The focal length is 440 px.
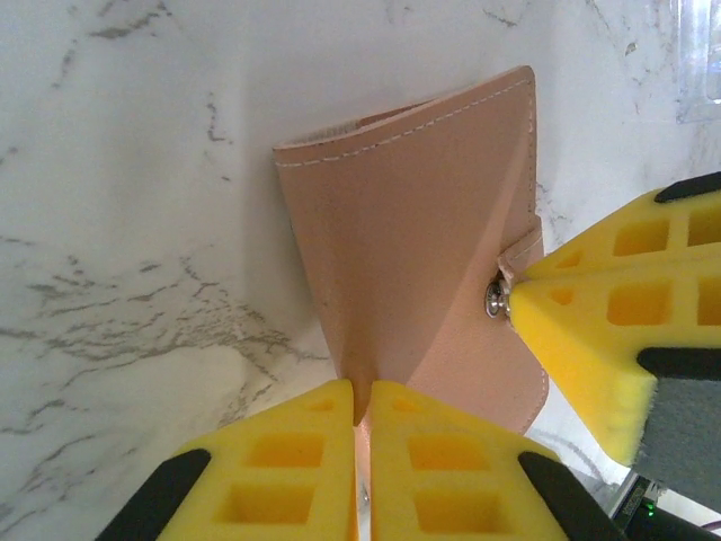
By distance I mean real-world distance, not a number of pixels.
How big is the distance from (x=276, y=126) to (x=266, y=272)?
0.027m

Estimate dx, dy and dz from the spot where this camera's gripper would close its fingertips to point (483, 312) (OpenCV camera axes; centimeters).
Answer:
(3.0, -1.9, 1.5)

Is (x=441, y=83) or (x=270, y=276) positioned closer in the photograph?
(x=270, y=276)

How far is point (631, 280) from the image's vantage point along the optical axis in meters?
0.084

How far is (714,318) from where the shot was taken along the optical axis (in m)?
0.075

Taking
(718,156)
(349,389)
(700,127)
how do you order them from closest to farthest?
1. (349,389)
2. (700,127)
3. (718,156)

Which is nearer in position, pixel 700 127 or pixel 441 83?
pixel 441 83

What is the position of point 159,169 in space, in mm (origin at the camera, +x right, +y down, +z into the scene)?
(-31, -15, 68)

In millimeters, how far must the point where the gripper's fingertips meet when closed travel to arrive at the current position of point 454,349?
26

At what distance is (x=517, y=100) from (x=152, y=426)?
0.100 metres

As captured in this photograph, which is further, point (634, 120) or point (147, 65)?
point (634, 120)

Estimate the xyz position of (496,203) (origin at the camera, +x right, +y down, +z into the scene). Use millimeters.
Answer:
(32, -15, 101)

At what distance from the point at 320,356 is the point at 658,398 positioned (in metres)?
0.064

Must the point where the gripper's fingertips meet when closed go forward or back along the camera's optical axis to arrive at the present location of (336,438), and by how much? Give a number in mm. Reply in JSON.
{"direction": "back", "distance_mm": 27}

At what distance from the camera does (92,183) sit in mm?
62

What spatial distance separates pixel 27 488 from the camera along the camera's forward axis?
0.063m

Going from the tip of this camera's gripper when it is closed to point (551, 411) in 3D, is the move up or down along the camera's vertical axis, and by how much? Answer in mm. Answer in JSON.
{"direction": "down", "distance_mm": 40}

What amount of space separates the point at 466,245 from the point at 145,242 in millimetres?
64

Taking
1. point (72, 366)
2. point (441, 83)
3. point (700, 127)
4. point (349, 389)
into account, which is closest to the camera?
point (72, 366)

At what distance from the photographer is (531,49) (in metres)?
0.142

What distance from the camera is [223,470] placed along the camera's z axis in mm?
60

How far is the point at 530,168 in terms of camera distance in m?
0.109

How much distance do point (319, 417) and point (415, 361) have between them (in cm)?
2.9

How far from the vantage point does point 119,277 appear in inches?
2.63

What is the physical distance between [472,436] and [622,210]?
0.216 ft

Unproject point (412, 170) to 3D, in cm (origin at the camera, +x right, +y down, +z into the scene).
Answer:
(1.0, -1.8, 8.0)

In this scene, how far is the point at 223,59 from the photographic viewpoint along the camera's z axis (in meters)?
0.072
